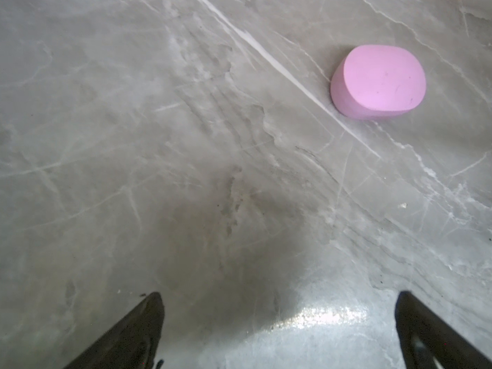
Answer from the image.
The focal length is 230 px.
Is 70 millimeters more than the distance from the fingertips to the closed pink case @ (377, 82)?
No

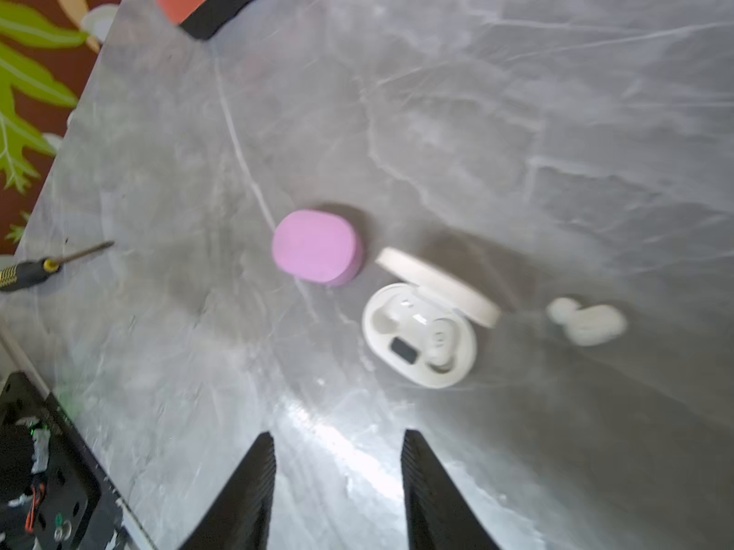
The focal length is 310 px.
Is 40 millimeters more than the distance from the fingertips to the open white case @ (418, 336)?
No

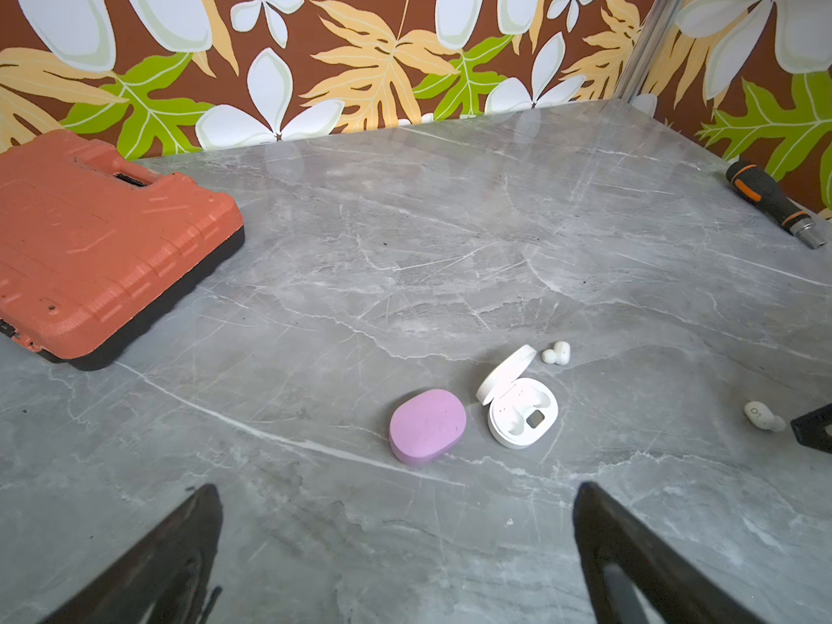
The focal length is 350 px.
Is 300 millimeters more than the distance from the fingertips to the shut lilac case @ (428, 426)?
Yes

